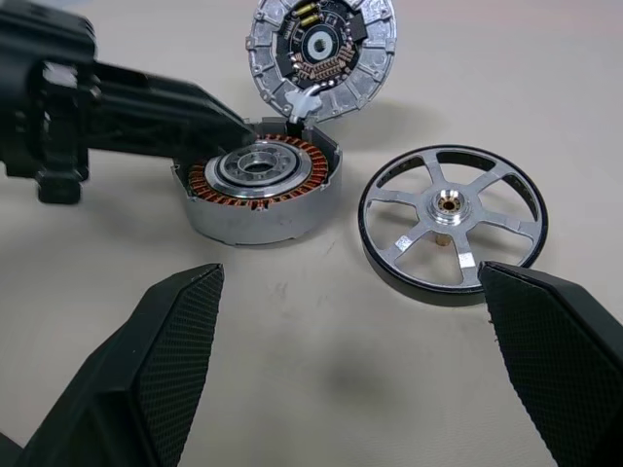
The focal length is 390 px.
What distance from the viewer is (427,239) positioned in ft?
0.63

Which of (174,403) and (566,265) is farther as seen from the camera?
(566,265)

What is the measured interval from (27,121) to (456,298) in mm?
175

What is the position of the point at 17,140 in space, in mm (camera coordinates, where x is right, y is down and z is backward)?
(-100, -32, -129)

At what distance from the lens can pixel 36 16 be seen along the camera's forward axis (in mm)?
124

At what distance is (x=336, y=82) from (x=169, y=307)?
0.20m

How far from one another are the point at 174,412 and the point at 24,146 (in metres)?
0.12

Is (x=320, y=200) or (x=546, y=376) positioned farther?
(x=320, y=200)

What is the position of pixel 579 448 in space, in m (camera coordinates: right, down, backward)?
(0.047, 0.037, -0.065)

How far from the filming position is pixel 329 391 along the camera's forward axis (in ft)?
0.46

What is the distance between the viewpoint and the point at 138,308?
69 mm

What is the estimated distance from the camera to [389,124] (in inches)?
11.20

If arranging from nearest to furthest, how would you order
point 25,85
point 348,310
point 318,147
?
point 25,85 < point 348,310 < point 318,147

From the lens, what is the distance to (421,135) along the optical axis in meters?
0.27

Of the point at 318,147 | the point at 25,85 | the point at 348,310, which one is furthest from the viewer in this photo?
the point at 318,147

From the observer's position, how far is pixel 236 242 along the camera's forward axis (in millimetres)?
197

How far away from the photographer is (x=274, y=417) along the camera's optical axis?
134mm

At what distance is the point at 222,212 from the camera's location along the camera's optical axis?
0.19m

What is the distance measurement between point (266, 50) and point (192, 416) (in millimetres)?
222

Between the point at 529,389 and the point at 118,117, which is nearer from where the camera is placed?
the point at 529,389

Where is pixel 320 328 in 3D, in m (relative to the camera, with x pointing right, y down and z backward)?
(0.005, 0.040, -0.161)

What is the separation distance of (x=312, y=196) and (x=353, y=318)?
6.3 centimetres

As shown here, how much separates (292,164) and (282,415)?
12.9 centimetres
